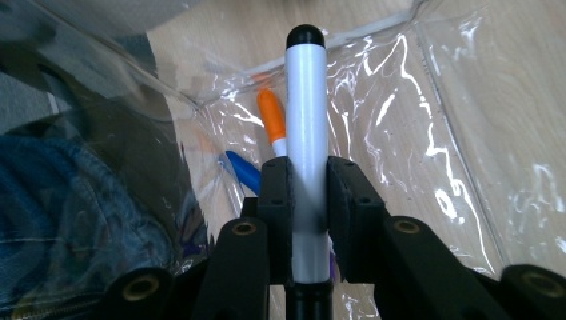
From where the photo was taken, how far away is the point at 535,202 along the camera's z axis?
234mm

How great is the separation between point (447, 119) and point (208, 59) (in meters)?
0.209

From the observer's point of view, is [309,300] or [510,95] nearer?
[309,300]

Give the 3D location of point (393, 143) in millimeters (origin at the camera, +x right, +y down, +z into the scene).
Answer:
(92, -14, 241)

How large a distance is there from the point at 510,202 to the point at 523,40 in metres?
0.133

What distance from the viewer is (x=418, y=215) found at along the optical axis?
0.239 m

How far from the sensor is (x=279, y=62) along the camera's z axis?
24.5 cm

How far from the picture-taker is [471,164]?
23.8 centimetres

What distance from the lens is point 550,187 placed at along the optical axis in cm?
23.4

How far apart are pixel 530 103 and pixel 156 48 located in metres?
0.319

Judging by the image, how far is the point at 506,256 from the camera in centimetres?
23.4

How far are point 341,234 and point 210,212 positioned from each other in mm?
185

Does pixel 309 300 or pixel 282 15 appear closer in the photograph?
pixel 309 300

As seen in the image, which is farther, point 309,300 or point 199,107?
point 199,107

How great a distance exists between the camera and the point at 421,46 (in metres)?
0.241

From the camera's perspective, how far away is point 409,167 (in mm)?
240

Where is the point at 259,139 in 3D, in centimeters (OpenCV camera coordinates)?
(-1.9, -1.8, 24.8)
